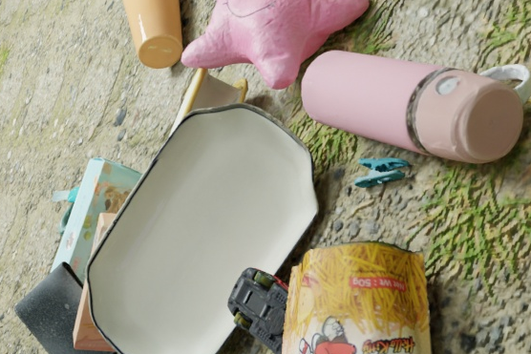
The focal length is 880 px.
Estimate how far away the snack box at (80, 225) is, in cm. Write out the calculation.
Edge pixels: (114, 161), (51, 271)
Physical span: about 15.4 cm
Span in the image = sqrt((114 - 51)^2 + (271 - 161)^2) = 127 px
Depth = focal length * physical span / span in the image = 880 * 15.4 / 127 = 106.7 cm
